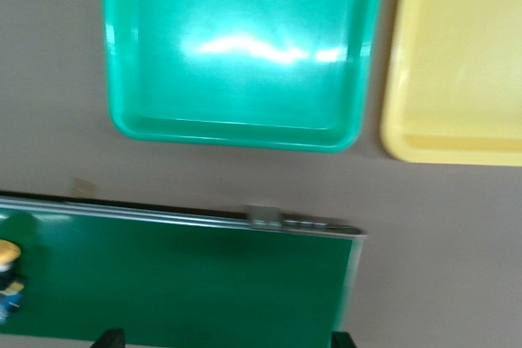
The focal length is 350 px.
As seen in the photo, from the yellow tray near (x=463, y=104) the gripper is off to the left.
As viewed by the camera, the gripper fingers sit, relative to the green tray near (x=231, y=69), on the right.
